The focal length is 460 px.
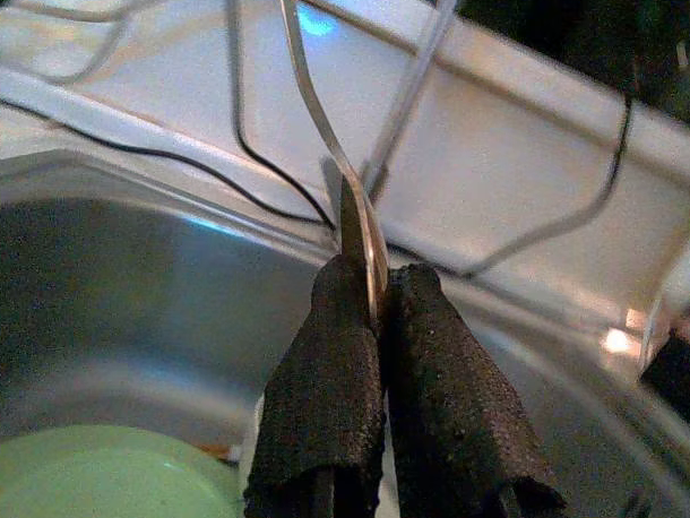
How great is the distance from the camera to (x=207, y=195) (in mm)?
434

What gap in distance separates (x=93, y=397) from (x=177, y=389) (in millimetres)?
68

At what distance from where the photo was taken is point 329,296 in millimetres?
81

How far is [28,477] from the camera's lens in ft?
1.034

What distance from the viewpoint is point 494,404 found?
6.1 centimetres

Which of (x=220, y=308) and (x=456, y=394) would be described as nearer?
(x=456, y=394)

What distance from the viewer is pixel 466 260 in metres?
0.506

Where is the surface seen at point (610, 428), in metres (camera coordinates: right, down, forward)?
(0.205, 0.131, 0.350)

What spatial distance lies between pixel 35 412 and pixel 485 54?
488mm

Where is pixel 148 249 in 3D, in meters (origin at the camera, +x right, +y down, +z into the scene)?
(-0.165, -0.008, 0.378)

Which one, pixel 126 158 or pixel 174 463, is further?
pixel 126 158

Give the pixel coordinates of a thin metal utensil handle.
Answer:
(322, 130)

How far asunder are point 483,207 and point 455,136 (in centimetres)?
8.5

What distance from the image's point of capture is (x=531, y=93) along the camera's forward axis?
42.4 centimetres

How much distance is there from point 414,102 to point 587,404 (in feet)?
0.970

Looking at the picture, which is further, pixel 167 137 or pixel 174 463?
pixel 167 137

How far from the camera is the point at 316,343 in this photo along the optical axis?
70 millimetres

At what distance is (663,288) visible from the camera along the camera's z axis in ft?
1.545
